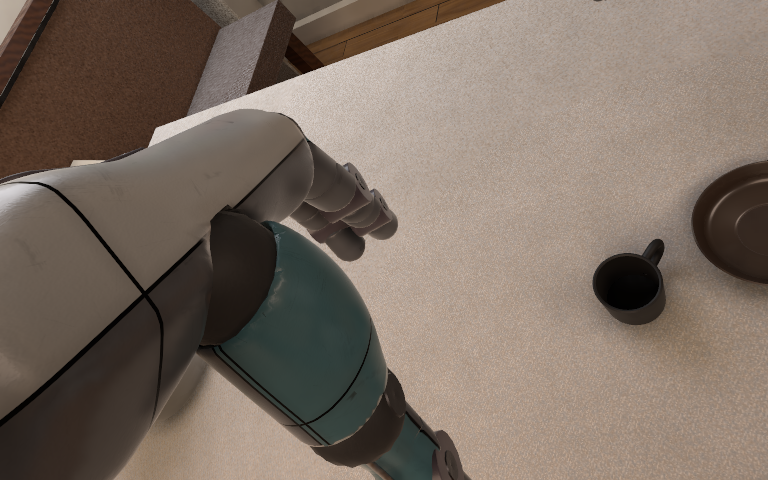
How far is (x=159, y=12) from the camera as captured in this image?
205.9cm

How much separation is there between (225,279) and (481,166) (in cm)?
77.2

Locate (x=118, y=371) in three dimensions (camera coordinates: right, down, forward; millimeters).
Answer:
(-40, 20, 68)

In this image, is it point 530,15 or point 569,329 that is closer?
point 569,329

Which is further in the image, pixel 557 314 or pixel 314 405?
pixel 557 314

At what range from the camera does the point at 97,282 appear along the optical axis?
0.227 feet

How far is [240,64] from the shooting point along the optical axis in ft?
6.65

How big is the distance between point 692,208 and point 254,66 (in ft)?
5.91

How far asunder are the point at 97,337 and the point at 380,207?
172 mm

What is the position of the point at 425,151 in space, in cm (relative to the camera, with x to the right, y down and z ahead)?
(8.4, -17.9, 91.0)

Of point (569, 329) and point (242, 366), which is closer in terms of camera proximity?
point (242, 366)

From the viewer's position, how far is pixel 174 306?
0.254 ft

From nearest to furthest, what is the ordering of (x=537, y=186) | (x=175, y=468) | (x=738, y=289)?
(x=738, y=289)
(x=537, y=186)
(x=175, y=468)

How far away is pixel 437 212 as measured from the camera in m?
0.83

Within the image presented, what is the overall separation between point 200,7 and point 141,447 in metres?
2.22

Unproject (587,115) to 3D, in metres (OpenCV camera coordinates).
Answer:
(0.335, -0.205, 0.739)

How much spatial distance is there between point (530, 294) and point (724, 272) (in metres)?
0.24

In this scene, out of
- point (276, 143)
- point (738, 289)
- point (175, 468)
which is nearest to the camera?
point (276, 143)

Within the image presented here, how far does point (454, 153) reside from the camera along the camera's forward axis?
86.6cm

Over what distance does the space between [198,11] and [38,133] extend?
999 millimetres

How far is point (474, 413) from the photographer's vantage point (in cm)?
66.0

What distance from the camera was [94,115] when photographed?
181.3cm

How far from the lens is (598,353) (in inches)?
23.59
